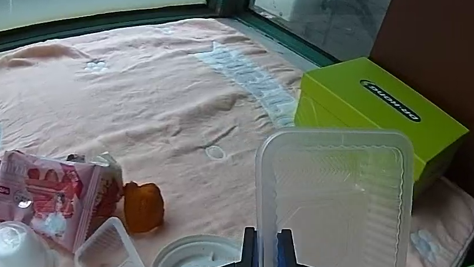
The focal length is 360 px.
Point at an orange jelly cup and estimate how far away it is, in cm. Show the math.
Position in the image: (145, 208)
Edge pixels: (143, 234), (144, 183)
Size in pixels = sqrt((144 - 143)^2 + (234 - 183)^2) = 51 px
Actual size: about 4.7 cm
Distance = focal length * actual size / size in pixels = 360 * 4.7 / 51 = 33.2 cm
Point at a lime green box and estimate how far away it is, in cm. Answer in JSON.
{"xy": [374, 114], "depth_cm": 43.0}
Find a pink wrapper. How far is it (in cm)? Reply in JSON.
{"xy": [46, 198], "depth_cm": 28.5}
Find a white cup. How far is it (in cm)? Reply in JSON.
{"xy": [16, 257], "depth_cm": 23.4}
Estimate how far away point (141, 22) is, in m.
0.73
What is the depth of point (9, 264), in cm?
23.2
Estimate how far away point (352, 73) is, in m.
0.50
